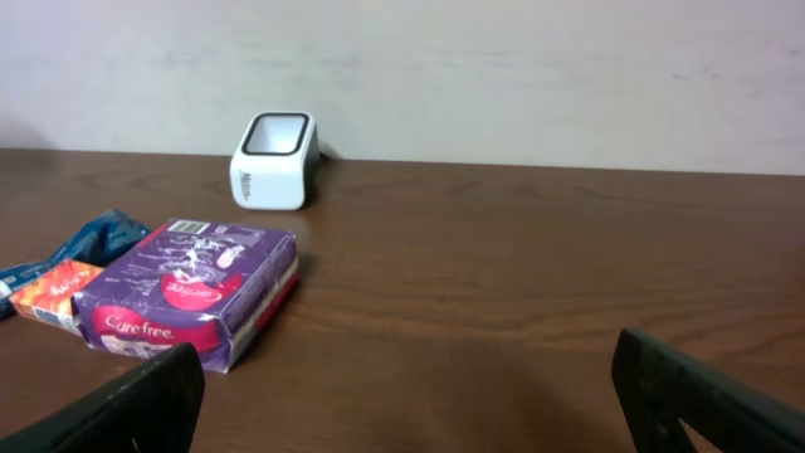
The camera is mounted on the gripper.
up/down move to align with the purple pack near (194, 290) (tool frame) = 3.4 inches down.
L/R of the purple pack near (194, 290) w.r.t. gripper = Left.
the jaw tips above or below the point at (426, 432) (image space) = Above.
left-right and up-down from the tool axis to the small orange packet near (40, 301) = 10.9 inches to the left; 4.4 inches down.
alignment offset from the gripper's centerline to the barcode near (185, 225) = 7.3 inches to the left; 3.0 inches down.
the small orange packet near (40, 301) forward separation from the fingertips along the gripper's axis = 7.3 inches.
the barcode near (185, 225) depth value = 13.8 inches.
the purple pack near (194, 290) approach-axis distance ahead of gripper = 6.4 inches.
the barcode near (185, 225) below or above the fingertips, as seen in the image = Above.
